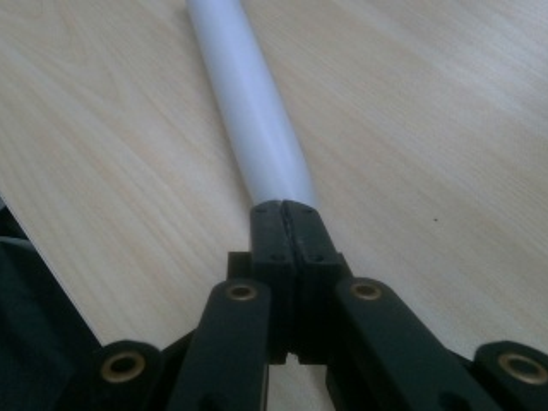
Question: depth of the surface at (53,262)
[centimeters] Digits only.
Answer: 13.0

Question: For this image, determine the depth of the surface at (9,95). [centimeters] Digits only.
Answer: 16.2

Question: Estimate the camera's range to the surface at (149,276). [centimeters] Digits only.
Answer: 13.1

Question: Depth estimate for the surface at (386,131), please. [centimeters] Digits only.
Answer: 17.0

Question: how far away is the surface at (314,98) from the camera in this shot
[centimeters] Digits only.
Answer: 17.5

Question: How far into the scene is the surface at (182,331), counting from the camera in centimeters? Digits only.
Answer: 12.4

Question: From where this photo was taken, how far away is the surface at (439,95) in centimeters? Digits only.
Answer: 18.2

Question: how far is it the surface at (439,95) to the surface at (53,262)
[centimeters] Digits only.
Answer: 18.2

